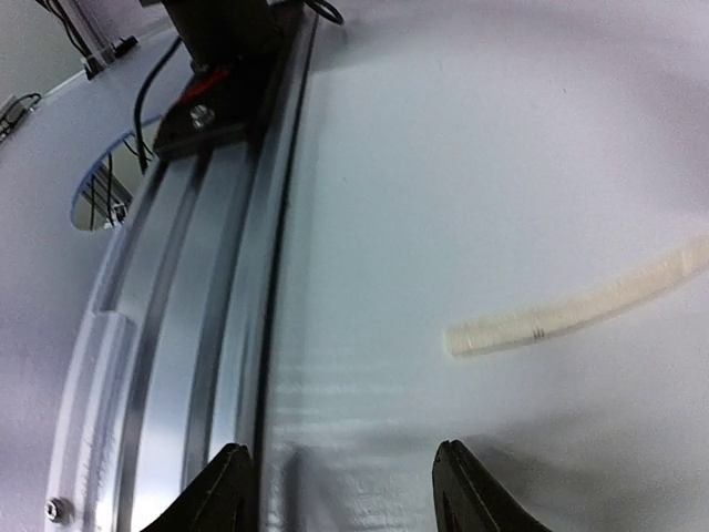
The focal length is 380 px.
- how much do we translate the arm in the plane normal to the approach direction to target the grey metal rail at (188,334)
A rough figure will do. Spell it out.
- Left six centimetres, up one centimetre
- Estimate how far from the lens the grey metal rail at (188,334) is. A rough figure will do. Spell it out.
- Thirteen centimetres
